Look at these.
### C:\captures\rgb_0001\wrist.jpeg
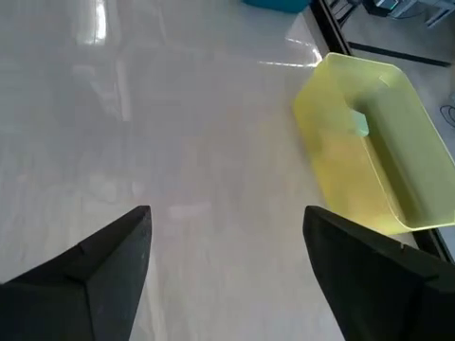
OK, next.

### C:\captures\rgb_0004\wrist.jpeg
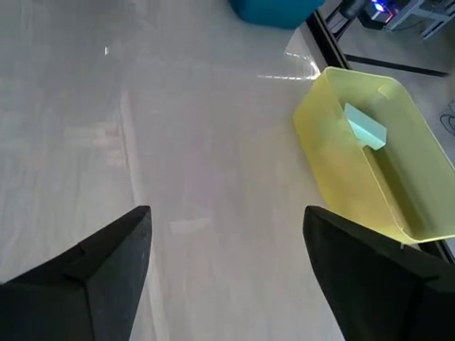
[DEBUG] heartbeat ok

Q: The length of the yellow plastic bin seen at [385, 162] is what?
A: ~20.9 cm
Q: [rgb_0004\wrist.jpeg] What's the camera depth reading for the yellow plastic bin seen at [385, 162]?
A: ~37.2 cm
